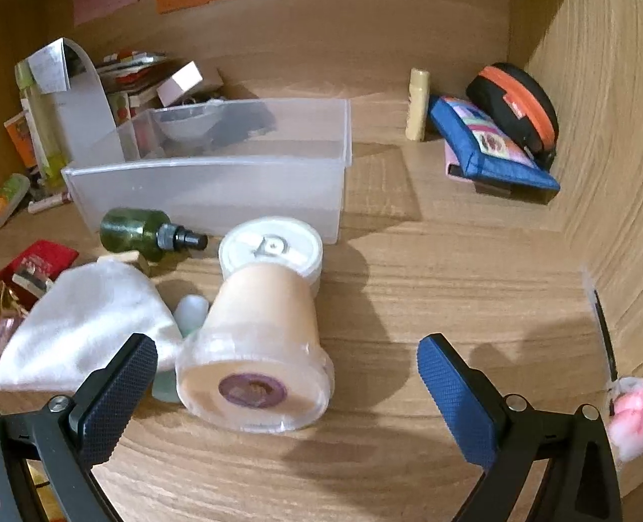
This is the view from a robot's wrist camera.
range to the table at (417, 269) (centimeters) ... 22.8
viewer distance to the round white lid at (271, 246) (centimeters) ... 19.2
farthest of the green bottle at (140, 228) and the blue pouch at (487, 146) ... blue pouch
the white cloth at (85, 326) or the red packet at (40, 261) farther away ... red packet
direct distance the table at (417, 269)–the round white lid at (271, 246) (centimeters) ... 11.1
point (386, 250) camera distance (centimeters) ... 24.2
sensor-to-point (120, 29) distance (centimeters) ... 31.2
camera depth of point (306, 191) (centimeters) ... 21.0
